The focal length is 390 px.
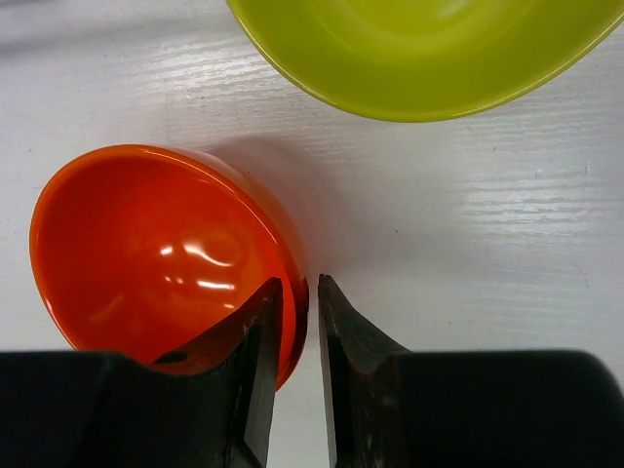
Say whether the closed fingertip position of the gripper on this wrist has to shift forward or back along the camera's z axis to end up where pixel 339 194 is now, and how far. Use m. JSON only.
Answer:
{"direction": "forward", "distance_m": 0.020}

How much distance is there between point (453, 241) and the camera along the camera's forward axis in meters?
0.17

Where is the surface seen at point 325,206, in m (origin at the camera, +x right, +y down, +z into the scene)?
(0.005, -0.014, 0.173)

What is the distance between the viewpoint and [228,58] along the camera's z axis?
0.16 meters

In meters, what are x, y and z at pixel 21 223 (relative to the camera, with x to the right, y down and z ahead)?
(-0.168, -0.007, 0.219)

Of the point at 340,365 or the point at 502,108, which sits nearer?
the point at 340,365

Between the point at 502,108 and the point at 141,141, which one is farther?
the point at 141,141

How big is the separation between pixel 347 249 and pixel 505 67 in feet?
0.32

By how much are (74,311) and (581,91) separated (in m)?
0.21

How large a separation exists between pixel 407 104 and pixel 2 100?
201 mm

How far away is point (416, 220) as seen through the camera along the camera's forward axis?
0.544ft

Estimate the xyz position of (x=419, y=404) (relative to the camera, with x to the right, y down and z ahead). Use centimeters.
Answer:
(0.9, 1.4, 3.1)

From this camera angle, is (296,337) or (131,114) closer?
(296,337)

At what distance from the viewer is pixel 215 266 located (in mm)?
184

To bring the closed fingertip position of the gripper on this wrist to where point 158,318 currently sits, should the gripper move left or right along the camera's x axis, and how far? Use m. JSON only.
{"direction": "left", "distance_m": 0.069}

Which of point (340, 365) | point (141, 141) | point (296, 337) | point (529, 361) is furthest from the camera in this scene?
point (141, 141)

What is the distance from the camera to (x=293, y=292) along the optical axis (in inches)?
5.17

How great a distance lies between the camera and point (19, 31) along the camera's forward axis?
17.4 centimetres

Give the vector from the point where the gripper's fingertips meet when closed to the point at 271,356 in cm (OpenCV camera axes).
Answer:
(-0.8, 1.8, -3.0)

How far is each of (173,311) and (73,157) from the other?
9.4 centimetres

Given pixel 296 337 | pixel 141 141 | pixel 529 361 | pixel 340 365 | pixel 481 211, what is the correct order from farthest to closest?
pixel 141 141, pixel 481 211, pixel 296 337, pixel 340 365, pixel 529 361

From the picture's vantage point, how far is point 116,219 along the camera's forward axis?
0.540 ft

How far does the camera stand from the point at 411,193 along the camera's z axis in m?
0.16

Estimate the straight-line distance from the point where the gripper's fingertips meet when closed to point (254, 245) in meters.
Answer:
0.04

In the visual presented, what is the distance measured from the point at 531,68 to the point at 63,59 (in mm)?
191

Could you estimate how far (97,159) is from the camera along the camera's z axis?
13.0 cm

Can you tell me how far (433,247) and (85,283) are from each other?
15.2 cm
